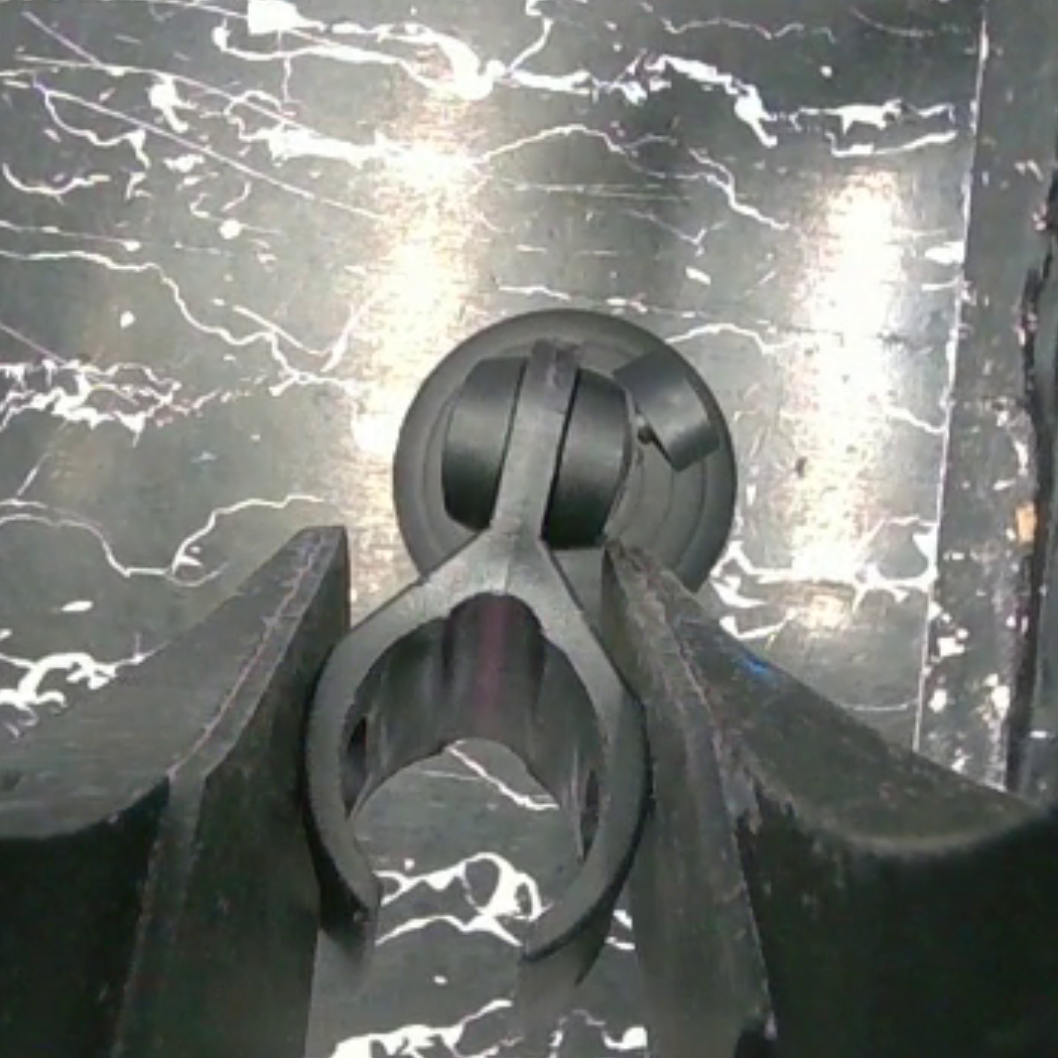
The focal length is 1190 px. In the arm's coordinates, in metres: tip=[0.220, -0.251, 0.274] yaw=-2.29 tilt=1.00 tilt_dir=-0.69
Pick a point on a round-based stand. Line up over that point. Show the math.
Round-based stand: pixel (672, 512)
Spot straight below the gripper: (476, 568)
Error right in the image ≈ 0.051 m
Error up in the image ≈ 0.021 m
Image right, in the arm's axes = (cos(yaw), sin(yaw)) = (cos(-2.29), sin(-2.29)) = (-0.659, -0.752)
Image up, in the arm's axes = (-sin(yaw), cos(yaw)) = (0.752, -0.659)
Move = error right × image right + error up × image up = 0.051 × (-0.659, -0.752) + 0.021 × (0.752, -0.659) = (-0.018, -0.052) m
New position = tip + move = (0.220, -0.251) + (-0.018, -0.052) = (0.202, -0.303) m
Length of the move = √((-0.018)² + (-0.052)²) = 0.055 m
Lined up already (within 0.02 m)? 0.055 ≥ 0.02, so no
